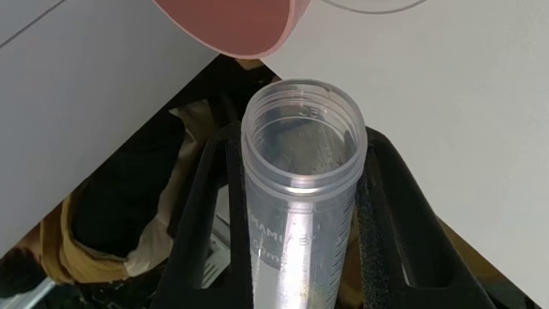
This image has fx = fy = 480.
In this image, the depth of point x=332, y=73 is roughly 381 mm.
In this image, the depth of point x=169, y=96 is roughly 826 mm.
In this image, the depth of point x=509, y=117 is roughly 290 mm.
In this image, the depth of point x=406, y=16 is roughly 289 mm.
In this image, the depth of point x=65, y=164 is roughly 663 mm.
In this image, the depth of point x=388, y=70 is roughly 334 mm.
Judging by eye, point x=196, y=111 is 1128 mm from the camera.
